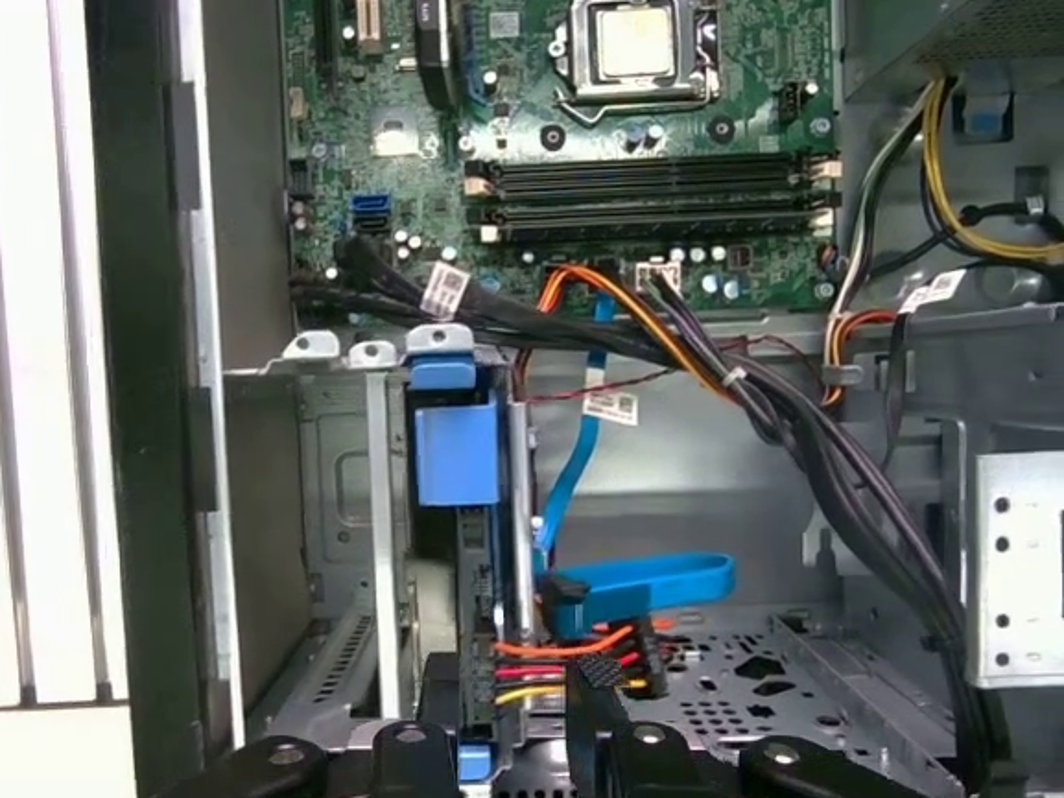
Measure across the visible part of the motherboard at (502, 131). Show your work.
Actual span: about 24.5 cm
Opposite edges: (286, 131), (834, 131)
Span in the image = 834 - 286 = 548 px
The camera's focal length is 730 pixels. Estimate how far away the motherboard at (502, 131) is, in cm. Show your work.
Depth = focal length * actual span / span in the image = 730 * 24.5 / 548 = 32.6 cm
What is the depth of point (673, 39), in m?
0.319
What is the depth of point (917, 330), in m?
0.260
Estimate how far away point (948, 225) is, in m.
0.295
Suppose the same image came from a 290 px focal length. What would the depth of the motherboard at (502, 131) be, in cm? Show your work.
Depth = focal length * actual span / span in the image = 290 * 24.5 / 548 = 13.0 cm
